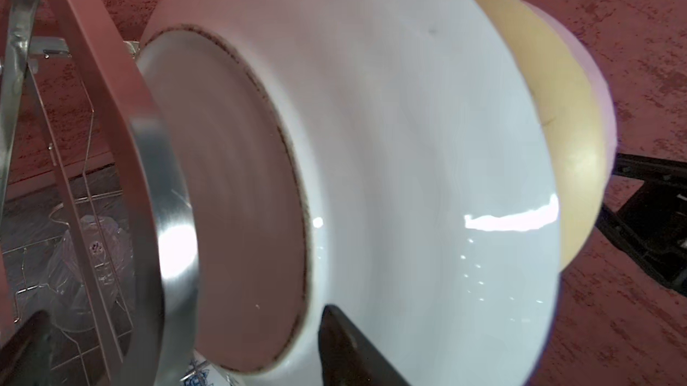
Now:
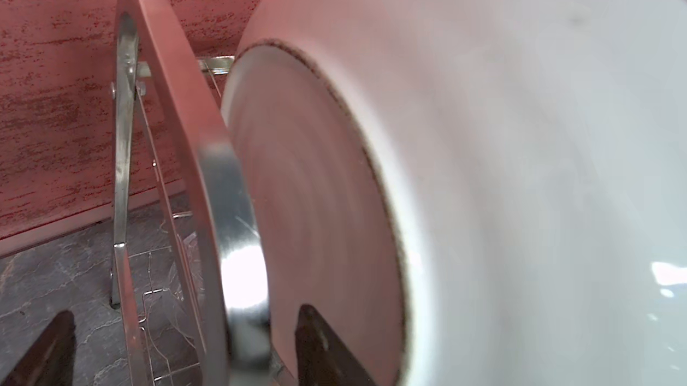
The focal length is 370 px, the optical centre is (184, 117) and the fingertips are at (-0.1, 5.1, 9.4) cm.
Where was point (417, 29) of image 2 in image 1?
[323, 25]
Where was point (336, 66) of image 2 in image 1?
[254, 54]
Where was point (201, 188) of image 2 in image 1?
[136, 161]
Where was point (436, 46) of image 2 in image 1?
[337, 40]
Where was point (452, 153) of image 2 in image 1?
[347, 129]
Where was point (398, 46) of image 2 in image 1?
[309, 41]
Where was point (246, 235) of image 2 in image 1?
[180, 207]
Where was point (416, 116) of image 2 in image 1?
[322, 99]
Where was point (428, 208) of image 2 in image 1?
[327, 176]
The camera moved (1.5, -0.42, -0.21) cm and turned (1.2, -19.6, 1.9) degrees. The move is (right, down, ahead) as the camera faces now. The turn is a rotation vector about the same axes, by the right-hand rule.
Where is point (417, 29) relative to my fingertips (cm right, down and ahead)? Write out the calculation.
Same point in image 1: (323, 25)
Lens distortion: small
Without the rotation = (323, 25) rotated by (-1.2, 19.6, -1.9) degrees = (491, 6)
Disparity in x = 491 - 417 = 74 px
Pixels from centre = 491 - 184 = 307 px
Depth = (focal length * move right - pixels from centre * move ahead) / disparity = (370 * 1.5 - 307 * (-0.21)) / 74 = (555 - (-64.47)) / 74 = 619.47 / 74 = 8.4 cm
Right of the camera = (x - centre x) * depth / focal length = (417 - 184) * 8.4 / 370 = 5.3 cm
Down from the camera = (y - centre y) * depth / focal length = (29 - 117) * 8.4 / 370 = -2.0 cm
Offset = (right, down, depth) - fingertips = (5.3, -2.0, 8.4) - (-0.1, 5.1, 9.4) = (5.4, -7.1, -1.0) cm
If I closed now, would that point be between the fingertips? no
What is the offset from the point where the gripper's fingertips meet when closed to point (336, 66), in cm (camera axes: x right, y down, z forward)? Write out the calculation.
Same point in image 1: (254, 54)
Lens distortion: small
Without the rotation = (254, 54) rotated by (-1.2, 19.6, -1.9) degrees = (397, 49)
Disparity in x = 397 - 336 = 61 px
Pixels from centre = 397 - 184 = 213 px
Depth = (focal length * move right - pixels from centre * move ahead) / disparity = (370 * 1.5 - 213 * (-0.21)) / 61 = (555 - (-44.73)) / 61 = 599.73 / 61 = 9.8 cm
Right of the camera = (x - centre x) * depth / focal length = (336 - 184) * 9.8 / 370 = 4.0 cm
Down from the camera = (y - centre y) * depth / focal length = (66 - 117) * 9.8 / 370 = -1.4 cm
Offset = (right, down, depth) - fingertips = (4.0, -1.4, 9.8) - (-0.1, 5.1, 9.4) = (4.1, -6.5, 0.4) cm
If I closed now, would that point be between the fingertips? no
